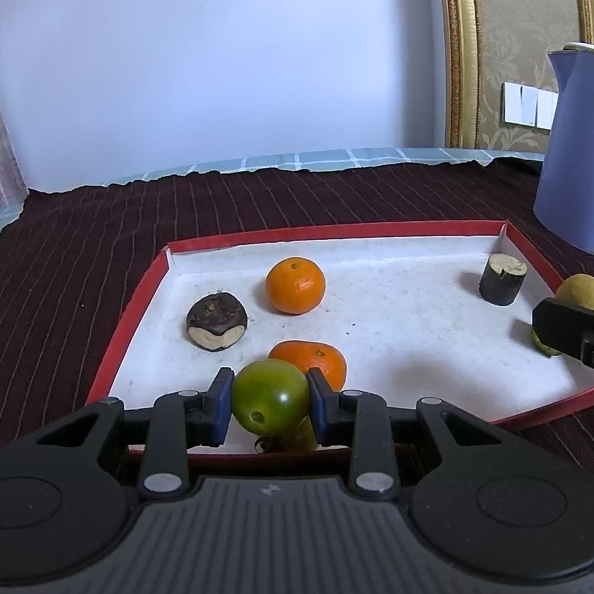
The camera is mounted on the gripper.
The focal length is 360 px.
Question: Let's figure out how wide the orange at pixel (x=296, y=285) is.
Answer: 4.1 cm

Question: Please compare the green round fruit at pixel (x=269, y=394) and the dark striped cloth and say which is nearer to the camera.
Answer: the green round fruit

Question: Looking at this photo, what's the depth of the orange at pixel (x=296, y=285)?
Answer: 24.5 cm

